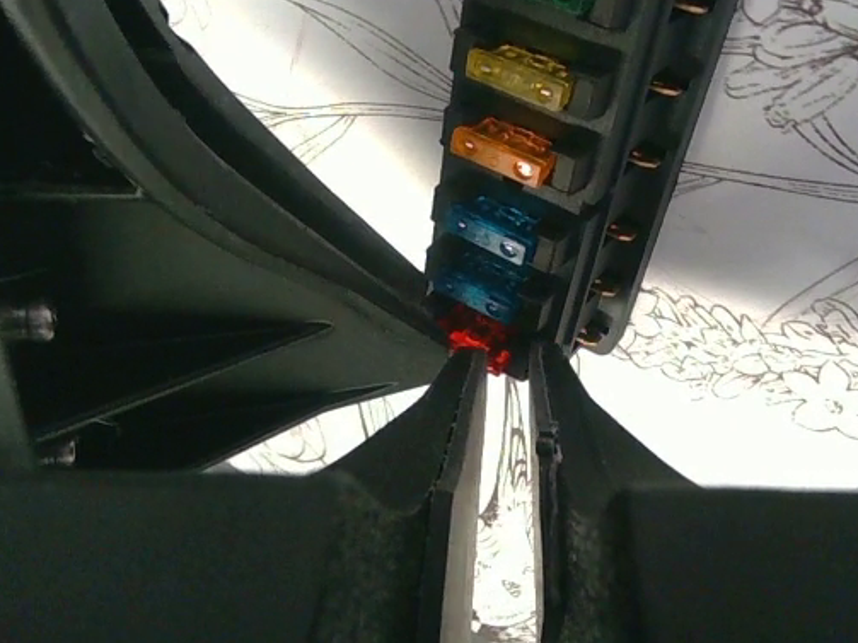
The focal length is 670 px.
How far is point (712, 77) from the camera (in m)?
0.135
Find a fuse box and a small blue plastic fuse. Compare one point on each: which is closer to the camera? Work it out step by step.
Fuse box: at (597, 9), depth ~ 10.6 cm
Small blue plastic fuse: at (498, 227), depth ~ 13.1 cm
Comparison: 10.6 < 13.1
Closer to the camera: fuse box
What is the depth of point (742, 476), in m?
0.174
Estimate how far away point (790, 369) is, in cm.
15.5
